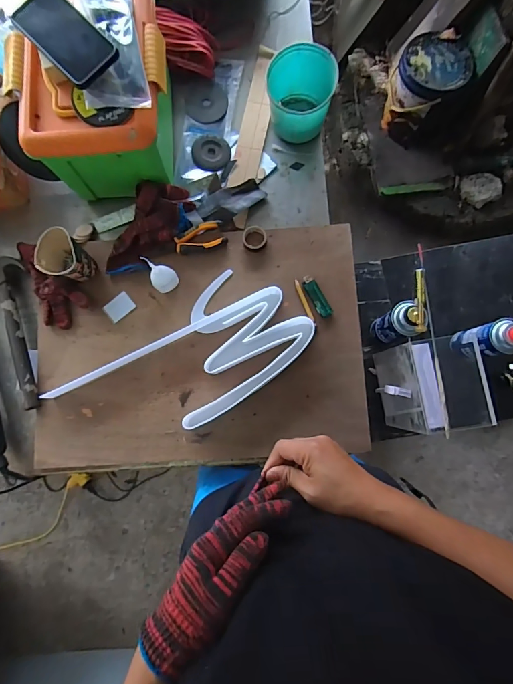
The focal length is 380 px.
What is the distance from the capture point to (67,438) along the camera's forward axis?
0.671 m

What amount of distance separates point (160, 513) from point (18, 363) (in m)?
0.915

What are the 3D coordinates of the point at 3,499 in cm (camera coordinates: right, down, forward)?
(-92.1, 57.1, 136.5)

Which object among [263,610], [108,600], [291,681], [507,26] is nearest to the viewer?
[291,681]

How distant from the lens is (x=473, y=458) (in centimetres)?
139.2

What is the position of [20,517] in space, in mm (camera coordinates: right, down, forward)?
(-861, 641, 1370)

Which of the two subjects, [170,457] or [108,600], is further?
[108,600]

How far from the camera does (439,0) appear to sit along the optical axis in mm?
1221

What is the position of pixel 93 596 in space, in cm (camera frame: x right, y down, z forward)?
(-57.1, 88.8, 131.3)

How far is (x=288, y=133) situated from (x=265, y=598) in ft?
2.442

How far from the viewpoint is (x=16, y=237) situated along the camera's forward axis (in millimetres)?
768

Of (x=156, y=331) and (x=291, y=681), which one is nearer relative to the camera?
(x=291, y=681)

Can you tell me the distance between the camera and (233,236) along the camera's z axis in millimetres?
711

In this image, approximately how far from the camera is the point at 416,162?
1355mm

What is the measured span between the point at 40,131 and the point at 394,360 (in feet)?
2.342

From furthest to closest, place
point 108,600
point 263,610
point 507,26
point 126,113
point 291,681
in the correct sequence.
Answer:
point 108,600, point 507,26, point 126,113, point 263,610, point 291,681

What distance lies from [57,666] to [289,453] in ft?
4.399

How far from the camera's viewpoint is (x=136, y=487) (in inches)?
54.23

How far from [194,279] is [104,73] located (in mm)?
336

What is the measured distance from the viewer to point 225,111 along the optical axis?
30.26 inches

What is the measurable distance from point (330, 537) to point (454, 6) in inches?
60.77

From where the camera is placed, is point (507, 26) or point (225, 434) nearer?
point (225, 434)

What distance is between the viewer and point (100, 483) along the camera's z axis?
1379mm
